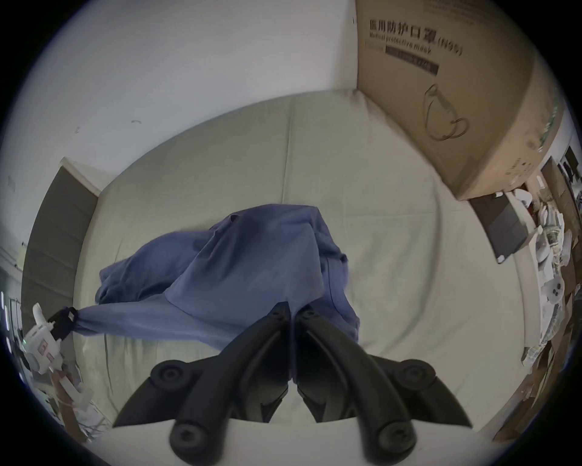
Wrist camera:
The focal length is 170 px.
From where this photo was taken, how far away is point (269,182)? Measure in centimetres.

Maybe 32.8 centimetres.

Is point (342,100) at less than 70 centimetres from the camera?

yes

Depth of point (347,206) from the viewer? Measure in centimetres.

I'd estimate 28.1 centimetres.

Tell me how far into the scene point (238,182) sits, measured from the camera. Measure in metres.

Point (238,182) sits about 0.343 metres away.

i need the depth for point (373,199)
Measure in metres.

It's roughly 0.278 metres from the lens.

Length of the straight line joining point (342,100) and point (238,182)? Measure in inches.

Around 18.1 inches.

